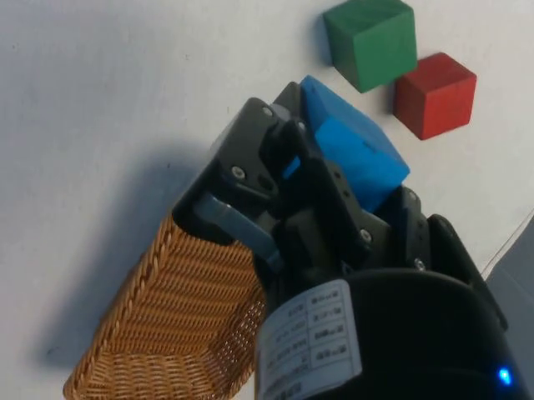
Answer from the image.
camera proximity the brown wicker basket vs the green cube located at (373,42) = The green cube
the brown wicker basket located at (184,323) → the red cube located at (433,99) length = 336 millimetres
